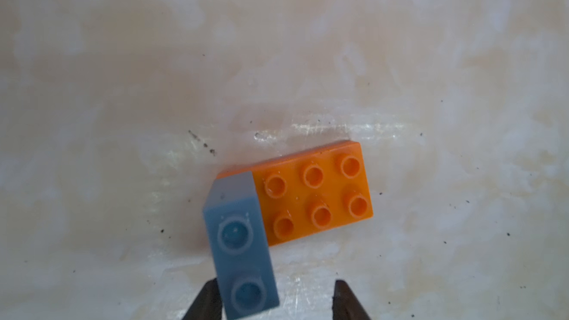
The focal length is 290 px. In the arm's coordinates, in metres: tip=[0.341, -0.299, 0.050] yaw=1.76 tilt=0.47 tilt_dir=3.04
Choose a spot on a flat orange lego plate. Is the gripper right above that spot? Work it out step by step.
Flat orange lego plate: at (316, 194)
Spot straight below the gripper: (277, 292)
Error right in the picture ≈ 0.021 m
Error up in the picture ≈ 0.024 m
Picture right, in the arm's axes = (cos(yaw), sin(yaw)) = (cos(1.76), sin(1.76)) = (-0.188, 0.982)
Picture up, in the arm's axes = (-sin(yaw), cos(yaw)) = (-0.982, -0.188)
Move = error right × picture right + error up × picture up = 0.021 × (-0.188, 0.982) + 0.024 × (-0.982, -0.188) = (-0.028, 0.016) m
New position = tip + move = (0.341, -0.299) + (-0.028, 0.016) = (0.313, -0.283) m
Distance to move = √((-0.028)² + 0.016²) = 0.032 m
Lined up (within 0.02 m)? 0.032 ≥ 0.02, so no
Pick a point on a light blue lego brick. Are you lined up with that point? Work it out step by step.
Light blue lego brick: at (240, 246)
Spot straight below the gripper: (277, 292)
Error right in the picture ≈ -0.012 m
Error up in the picture ≈ 0.021 m
Picture right, in the arm's axes = (cos(yaw), sin(yaw)) = (cos(1.76), sin(1.76)) = (-0.188, 0.982)
Picture up, in the arm's axes = (-sin(yaw), cos(yaw)) = (-0.982, -0.188)
Move = error right × picture right + error up × picture up = -0.012 × (-0.188, 0.982) + 0.021 × (-0.982, -0.188) = (-0.018, -0.016) m
New position = tip + move = (0.341, -0.299) + (-0.018, -0.016) = (0.323, -0.315) m
Distance to move = √((-0.018)² + (-0.016)²) = 0.024 m
Lined up (within 0.02 m)? 0.024 ≥ 0.02, so no
